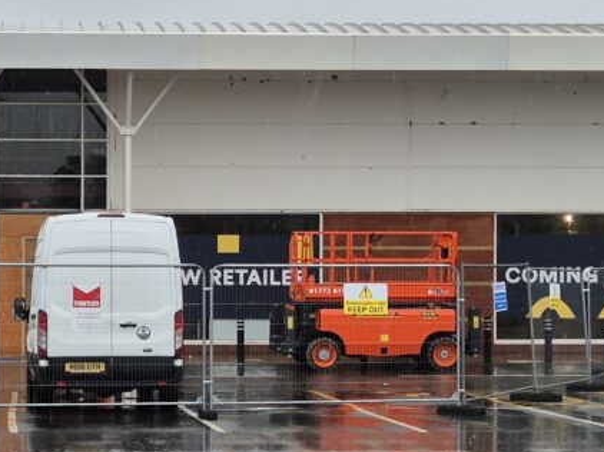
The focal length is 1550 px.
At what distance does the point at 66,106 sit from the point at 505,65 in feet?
29.3

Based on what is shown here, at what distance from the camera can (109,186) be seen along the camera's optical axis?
1246 inches

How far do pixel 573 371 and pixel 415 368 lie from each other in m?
2.62

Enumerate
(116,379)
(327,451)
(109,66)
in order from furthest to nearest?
(109,66) → (116,379) → (327,451)

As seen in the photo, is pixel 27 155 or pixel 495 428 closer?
pixel 495 428

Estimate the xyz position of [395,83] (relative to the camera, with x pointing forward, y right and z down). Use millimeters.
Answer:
(32626, 1943, -2978)

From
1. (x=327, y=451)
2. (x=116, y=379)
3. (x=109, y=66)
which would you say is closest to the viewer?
(x=327, y=451)

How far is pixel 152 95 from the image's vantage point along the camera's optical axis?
3188 centimetres

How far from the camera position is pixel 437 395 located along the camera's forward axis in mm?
22154

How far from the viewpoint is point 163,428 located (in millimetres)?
17787

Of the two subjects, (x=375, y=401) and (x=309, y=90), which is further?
(x=309, y=90)

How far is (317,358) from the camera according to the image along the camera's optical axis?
86.3 feet

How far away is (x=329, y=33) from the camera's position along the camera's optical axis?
102ft

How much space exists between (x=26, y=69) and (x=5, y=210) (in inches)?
118

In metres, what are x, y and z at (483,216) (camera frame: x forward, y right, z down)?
(32.91, 3.75, -0.20)

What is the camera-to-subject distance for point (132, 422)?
18385mm

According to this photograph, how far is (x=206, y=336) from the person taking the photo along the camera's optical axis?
62.1 ft

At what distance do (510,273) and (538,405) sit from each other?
440 inches

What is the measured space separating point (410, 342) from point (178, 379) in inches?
336

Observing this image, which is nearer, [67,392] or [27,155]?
[67,392]

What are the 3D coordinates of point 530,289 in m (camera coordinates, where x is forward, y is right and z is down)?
(29.39, 4.21, 1.17)

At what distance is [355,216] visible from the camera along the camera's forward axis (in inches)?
1278

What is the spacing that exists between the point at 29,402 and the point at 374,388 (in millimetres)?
5748
